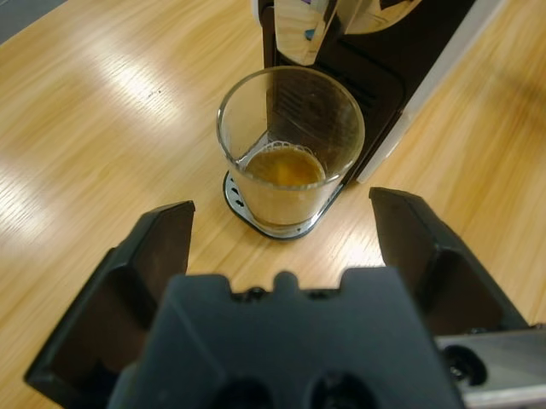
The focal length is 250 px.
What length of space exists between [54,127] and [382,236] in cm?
29.8

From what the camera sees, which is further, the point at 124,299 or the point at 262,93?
the point at 262,93

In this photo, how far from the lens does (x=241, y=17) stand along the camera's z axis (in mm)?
290

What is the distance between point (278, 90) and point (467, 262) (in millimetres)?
126

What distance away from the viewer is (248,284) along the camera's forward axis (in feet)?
0.653

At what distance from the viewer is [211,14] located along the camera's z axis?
0.290 meters

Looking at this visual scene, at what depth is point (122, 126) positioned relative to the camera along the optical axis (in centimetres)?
23.7

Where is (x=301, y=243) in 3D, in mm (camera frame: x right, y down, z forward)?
(19, 19, 212)

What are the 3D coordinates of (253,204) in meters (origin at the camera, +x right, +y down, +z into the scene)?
(-0.015, -0.009, 0.148)

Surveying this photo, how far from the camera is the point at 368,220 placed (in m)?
0.221

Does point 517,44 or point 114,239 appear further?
point 517,44

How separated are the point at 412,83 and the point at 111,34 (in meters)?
0.325

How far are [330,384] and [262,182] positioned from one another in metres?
0.085

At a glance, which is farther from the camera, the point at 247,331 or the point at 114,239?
the point at 114,239

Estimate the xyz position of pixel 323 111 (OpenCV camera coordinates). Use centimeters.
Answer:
(2.6, -6.3, 14.6)

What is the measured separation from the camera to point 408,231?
0.300 ft

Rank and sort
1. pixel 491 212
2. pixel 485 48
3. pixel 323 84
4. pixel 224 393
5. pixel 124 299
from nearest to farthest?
pixel 224 393
pixel 124 299
pixel 323 84
pixel 491 212
pixel 485 48

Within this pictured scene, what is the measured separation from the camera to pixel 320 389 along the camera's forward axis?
41 mm

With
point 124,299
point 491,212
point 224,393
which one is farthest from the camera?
point 491,212

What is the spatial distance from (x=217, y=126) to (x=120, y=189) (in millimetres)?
148

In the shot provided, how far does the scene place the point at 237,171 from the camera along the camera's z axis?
0.371 feet

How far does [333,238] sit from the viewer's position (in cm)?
21.5

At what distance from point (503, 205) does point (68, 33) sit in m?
0.482
